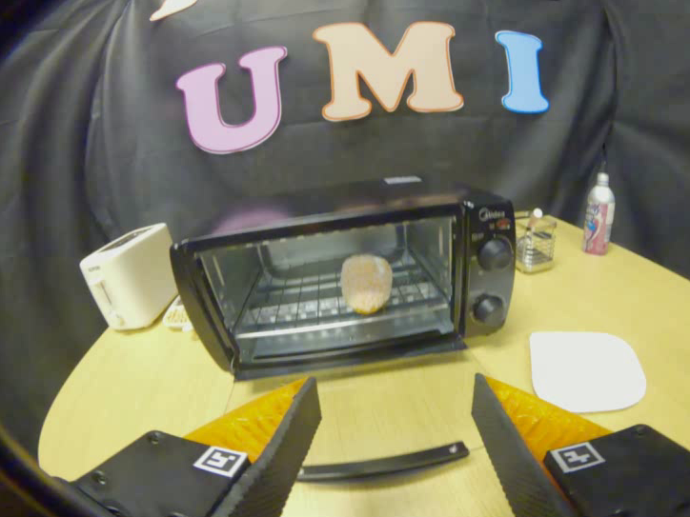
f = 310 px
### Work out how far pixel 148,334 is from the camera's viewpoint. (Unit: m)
Roughly 0.478 meters

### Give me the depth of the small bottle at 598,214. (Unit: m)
Roughly 0.488 meters

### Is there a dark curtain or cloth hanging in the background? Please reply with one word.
Yes

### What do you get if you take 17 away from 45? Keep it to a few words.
You get 28

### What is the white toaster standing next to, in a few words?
The black toaster oven

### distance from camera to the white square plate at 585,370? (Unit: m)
Roughly 0.242 meters

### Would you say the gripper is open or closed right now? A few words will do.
It's open

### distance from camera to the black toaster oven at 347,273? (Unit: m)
Roughly 0.332 meters

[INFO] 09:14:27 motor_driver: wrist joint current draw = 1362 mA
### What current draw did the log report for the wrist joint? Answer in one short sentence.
The log reported a current draw of 1362 mA.

